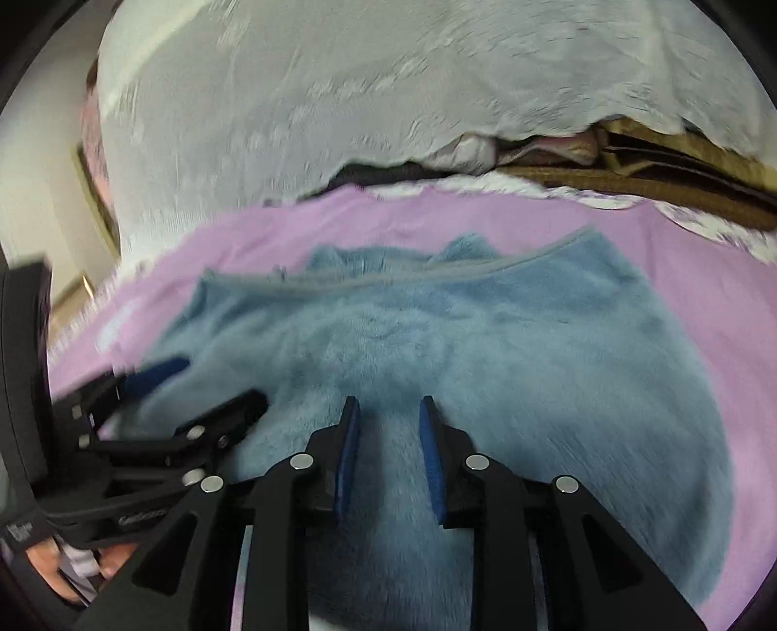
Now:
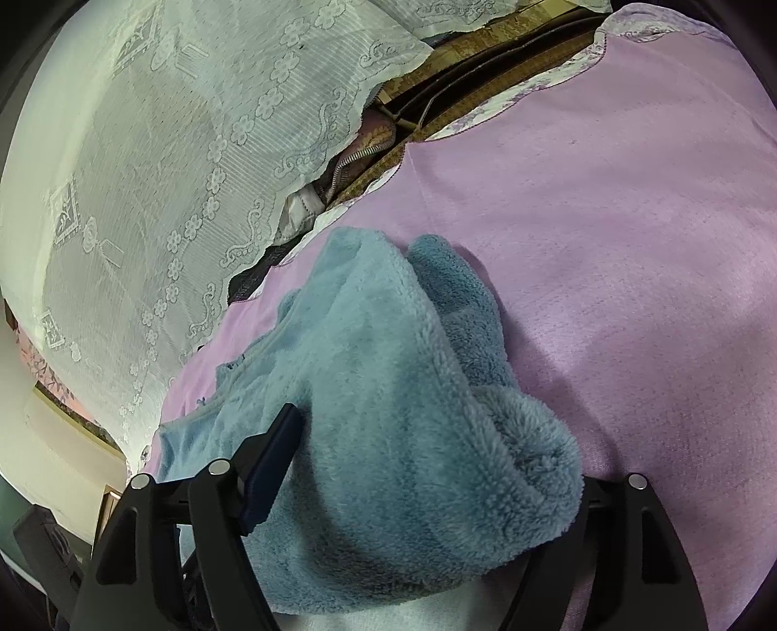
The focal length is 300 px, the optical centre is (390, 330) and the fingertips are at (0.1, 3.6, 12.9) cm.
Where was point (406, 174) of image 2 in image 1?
[630, 221]
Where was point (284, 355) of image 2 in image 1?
[468, 308]
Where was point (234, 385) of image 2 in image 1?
[361, 291]
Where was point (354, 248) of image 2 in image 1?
[621, 273]
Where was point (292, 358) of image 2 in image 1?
[489, 326]
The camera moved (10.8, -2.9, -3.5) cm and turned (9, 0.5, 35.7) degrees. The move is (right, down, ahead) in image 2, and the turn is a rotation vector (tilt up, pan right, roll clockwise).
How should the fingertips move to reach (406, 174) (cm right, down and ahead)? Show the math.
In image 1: (630, 221)
Lens distortion: too large to triangulate
Depth by eye: about 23.6 cm
Right of the camera: about 1.4 cm
Down from the camera: about -13.6 cm
From the fingertips = (right, down, depth) - fingertips = (1.4, -13.6, 23.6) - (0.1, 3.6, 12.9) = (1.3, -17.2, 10.7) cm
If I closed now, would that point be between the fingertips? no
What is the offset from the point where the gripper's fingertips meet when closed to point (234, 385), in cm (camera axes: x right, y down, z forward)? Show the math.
In image 1: (361, 291)
Lens distortion: too large to triangulate
Depth by eye: about 22.2 cm
Right of the camera: about -12.9 cm
Down from the camera: about 4.6 cm
From the fingertips = (right, down, depth) - fingertips = (-12.9, 4.6, 22.2) - (0.1, 3.6, 12.9) = (-13.0, 1.0, 9.3) cm
If I closed now, would that point be between the fingertips? no
